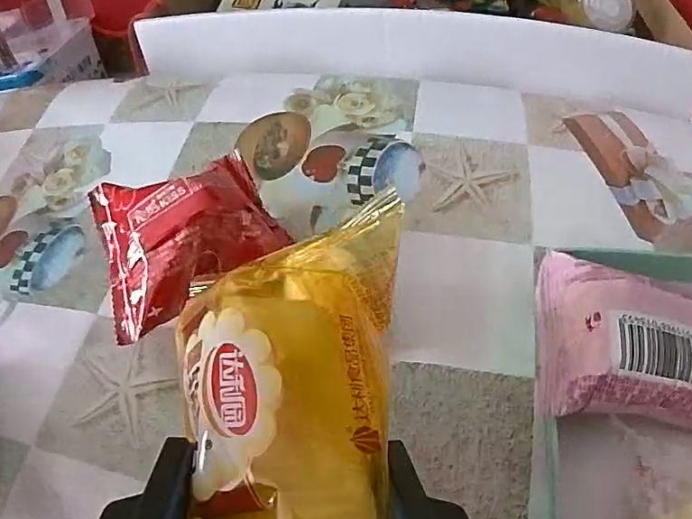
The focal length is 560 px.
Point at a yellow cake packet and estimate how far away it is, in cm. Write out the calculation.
Pixel: (295, 393)
Endpoints: (189, 439), (387, 438)
Span in pixels = √((387 - 189)² + (439 - 438)²) = 198 px
True span ≈ 4.0 cm
Depth = focal length · true span / span in pixels = 560 · 4.0 / 198 = 11.3 cm
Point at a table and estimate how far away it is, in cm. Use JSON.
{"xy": [448, 393], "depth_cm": 19.4}
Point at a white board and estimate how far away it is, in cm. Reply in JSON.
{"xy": [412, 54], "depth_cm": 32.4}
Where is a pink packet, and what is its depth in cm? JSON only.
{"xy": [642, 352], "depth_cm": 14.1}
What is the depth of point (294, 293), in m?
0.117
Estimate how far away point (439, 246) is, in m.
0.235
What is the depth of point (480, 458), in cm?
17.7
